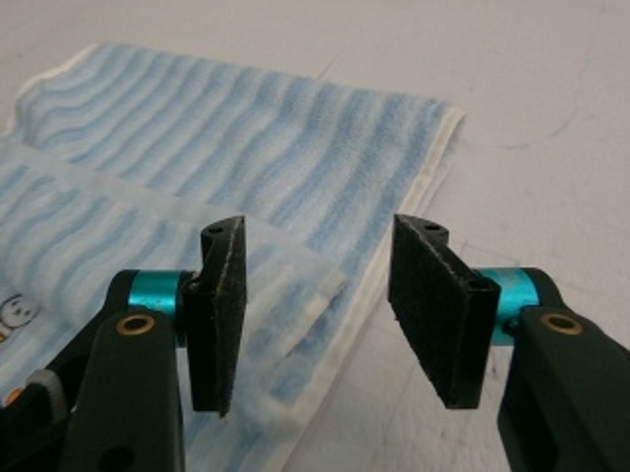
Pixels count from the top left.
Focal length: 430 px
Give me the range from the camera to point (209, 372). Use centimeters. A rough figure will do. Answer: 7 centimeters or so.
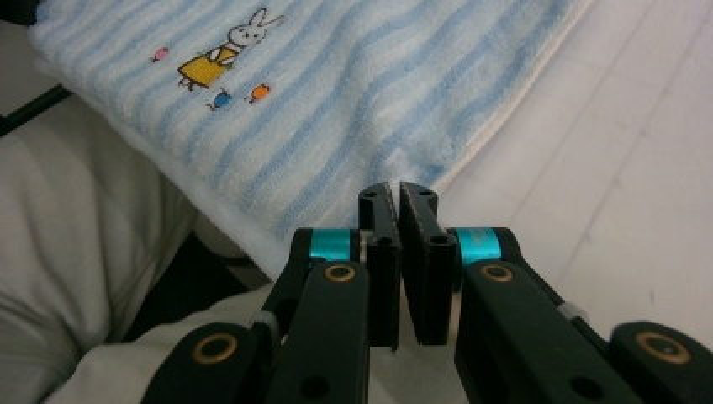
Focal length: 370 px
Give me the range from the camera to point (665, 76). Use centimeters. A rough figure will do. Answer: 14 centimeters or so.
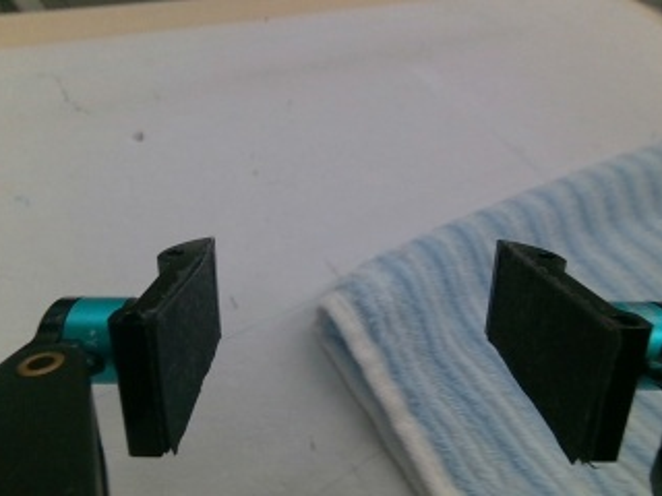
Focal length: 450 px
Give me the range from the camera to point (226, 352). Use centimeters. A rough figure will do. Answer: 15 centimeters or so.
